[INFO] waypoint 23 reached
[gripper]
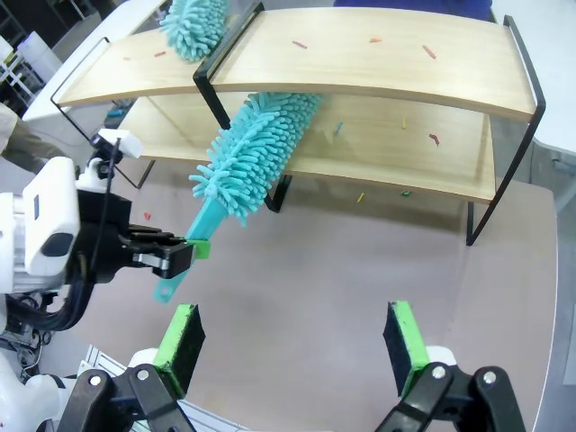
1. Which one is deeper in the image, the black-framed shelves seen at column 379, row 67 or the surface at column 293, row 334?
surface at column 293, row 334
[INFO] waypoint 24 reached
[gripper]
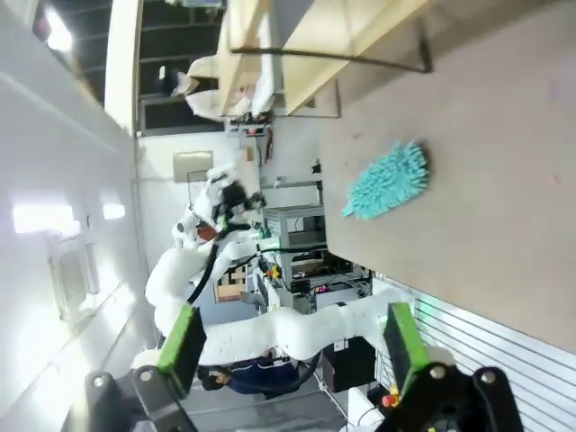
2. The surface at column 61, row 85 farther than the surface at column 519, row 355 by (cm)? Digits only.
210.3
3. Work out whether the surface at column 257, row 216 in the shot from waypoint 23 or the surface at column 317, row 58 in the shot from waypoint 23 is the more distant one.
surface at column 257, row 216 in the shot from waypoint 23
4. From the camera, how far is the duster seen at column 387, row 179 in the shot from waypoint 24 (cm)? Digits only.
64.8
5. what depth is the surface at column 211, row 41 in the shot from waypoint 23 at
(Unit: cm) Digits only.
41.6
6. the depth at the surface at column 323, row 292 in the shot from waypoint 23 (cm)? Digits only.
58.2
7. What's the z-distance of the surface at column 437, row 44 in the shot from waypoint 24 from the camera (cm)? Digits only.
47.4
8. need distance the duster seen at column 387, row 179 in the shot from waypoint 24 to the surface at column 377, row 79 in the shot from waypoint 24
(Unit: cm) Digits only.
24.5
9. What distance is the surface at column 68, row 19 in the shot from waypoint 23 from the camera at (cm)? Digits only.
411.1
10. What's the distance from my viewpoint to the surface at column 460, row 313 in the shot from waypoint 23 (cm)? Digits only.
50.0
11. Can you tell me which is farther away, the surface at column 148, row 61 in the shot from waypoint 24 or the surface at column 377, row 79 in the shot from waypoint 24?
surface at column 148, row 61 in the shot from waypoint 24
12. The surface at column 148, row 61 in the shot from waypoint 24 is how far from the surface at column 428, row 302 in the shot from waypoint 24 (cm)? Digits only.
667.6
